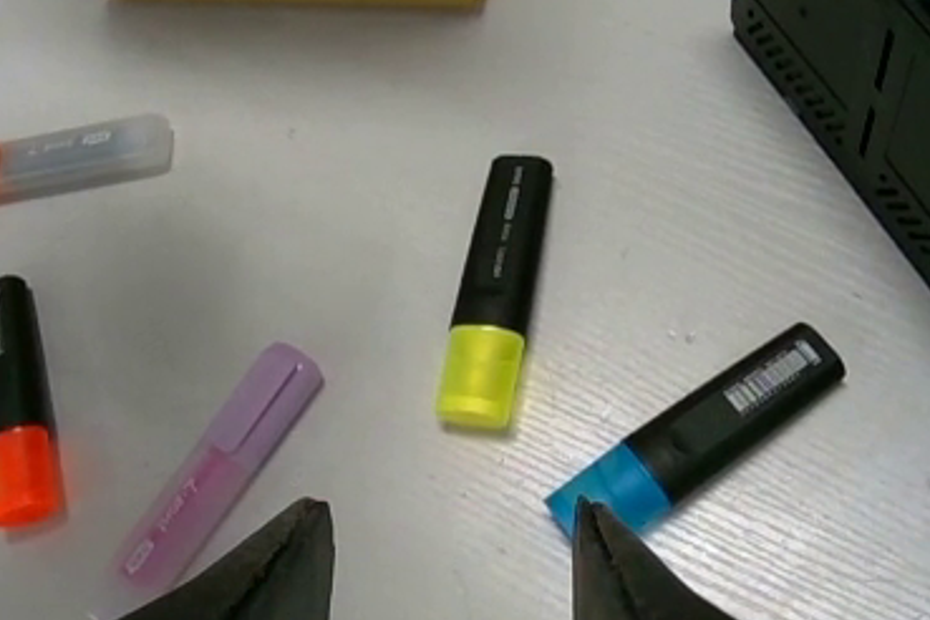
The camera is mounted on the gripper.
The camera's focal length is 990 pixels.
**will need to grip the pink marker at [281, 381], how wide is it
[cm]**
Somewhere near 2.3 cm.

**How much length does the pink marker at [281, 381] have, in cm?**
Roughly 10.0 cm at its longest.

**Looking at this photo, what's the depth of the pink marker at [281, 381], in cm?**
Depth: 35.4 cm.

